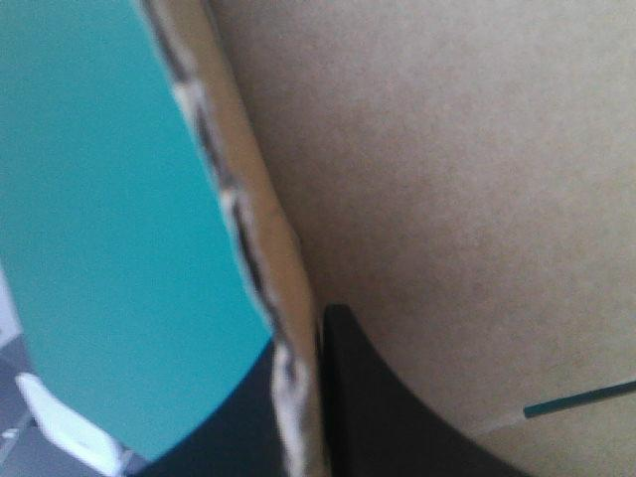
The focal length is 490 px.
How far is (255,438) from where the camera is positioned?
6.7 centimetres

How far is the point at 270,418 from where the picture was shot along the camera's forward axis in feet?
0.237

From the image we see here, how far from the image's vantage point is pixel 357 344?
0.315 ft

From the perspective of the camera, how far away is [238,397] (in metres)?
0.079

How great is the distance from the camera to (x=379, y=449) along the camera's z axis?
2.49 inches

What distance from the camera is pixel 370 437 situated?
0.067m

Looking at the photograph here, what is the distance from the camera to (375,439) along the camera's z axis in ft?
0.216

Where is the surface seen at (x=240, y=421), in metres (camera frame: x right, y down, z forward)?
(-0.010, 0.030, 0.071)

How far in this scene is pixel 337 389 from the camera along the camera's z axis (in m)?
0.086

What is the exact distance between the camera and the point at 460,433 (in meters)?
0.068
